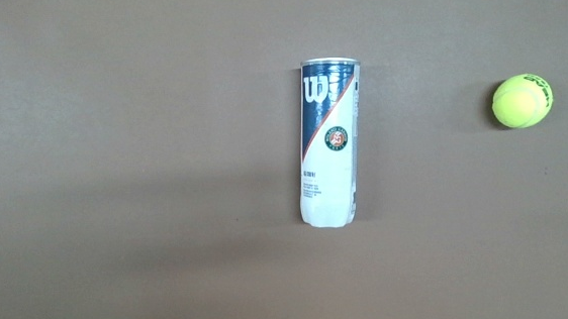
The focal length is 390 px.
Q1. How wide does the can measure in centimetres? Leave out the unit.
A1. 6.9

Q2. Guess the length of the can. Report lengths in centimetres. Leave out the unit.
A2. 20.8

Q3. Not the pixel distance, the real one: how far is the ball near 524,98 from the can near 328,79 in centimetres? Leave out the unit.
A3. 23.9

